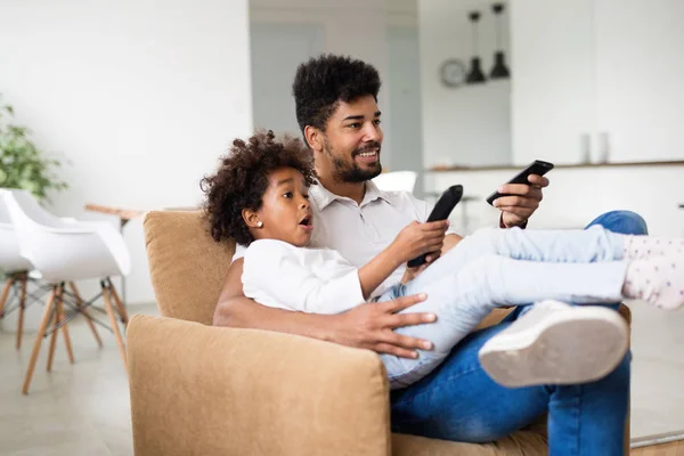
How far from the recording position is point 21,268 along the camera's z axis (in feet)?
15.8

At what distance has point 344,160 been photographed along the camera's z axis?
2.12 m

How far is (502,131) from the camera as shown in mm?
10383

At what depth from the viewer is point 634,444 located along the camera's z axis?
2.29 meters

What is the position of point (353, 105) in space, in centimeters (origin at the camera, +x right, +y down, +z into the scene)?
(3, -31, 211)

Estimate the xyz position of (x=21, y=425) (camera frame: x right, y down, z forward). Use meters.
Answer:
(-1.28, 0.79, 3.31)

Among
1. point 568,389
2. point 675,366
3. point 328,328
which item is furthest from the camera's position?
point 675,366

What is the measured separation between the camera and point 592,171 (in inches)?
275

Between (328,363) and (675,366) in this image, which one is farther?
(675,366)

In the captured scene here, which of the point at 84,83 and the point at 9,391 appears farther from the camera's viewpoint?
the point at 84,83

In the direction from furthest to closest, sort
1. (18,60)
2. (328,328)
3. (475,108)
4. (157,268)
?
(475,108) > (18,60) > (157,268) > (328,328)

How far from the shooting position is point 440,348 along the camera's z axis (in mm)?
1472

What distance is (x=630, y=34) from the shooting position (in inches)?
282

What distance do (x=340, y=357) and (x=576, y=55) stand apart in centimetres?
717

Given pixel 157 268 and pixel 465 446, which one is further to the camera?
pixel 157 268

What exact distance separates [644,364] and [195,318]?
264cm

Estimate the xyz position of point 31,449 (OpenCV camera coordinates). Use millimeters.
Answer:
(-1112, 794, 2975)

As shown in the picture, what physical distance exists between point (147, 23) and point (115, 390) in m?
3.70

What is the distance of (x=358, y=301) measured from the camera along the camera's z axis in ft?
5.21

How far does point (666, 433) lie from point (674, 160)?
4317mm

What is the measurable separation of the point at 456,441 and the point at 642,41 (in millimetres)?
6185

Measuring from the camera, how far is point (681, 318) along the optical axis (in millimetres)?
5055

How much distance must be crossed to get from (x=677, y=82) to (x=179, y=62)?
3985 millimetres
